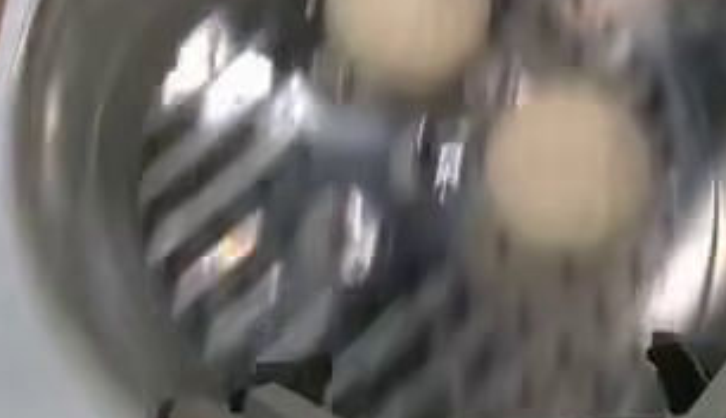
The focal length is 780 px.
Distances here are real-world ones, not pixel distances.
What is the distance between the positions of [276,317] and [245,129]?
8.3 centimetres

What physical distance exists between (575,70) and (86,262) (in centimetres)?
22.4

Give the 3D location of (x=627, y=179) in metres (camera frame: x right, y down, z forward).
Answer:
(0.112, -0.013, 0.321)

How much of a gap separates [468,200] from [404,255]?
0.037 meters

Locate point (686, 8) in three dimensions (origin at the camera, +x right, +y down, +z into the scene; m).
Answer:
(0.142, -0.088, 0.326)

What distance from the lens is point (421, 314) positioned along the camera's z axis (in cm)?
33.7

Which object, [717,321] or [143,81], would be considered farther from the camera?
[143,81]

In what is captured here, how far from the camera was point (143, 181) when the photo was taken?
1.116 feet

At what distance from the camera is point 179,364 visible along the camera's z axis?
32.3 centimetres

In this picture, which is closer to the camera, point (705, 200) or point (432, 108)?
point (705, 200)

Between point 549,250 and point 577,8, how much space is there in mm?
119

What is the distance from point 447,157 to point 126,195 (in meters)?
0.136

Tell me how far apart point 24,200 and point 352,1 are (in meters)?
0.162

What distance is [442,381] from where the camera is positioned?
33.3 centimetres

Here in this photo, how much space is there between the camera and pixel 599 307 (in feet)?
1.092

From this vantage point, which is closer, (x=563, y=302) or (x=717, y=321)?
(x=717, y=321)

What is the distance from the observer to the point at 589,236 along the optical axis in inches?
12.61

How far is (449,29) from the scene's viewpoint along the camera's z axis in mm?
351

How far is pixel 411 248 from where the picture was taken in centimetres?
34.3

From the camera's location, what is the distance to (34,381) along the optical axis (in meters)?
0.471

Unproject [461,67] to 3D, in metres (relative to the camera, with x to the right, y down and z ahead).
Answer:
(0.046, -0.065, 0.357)
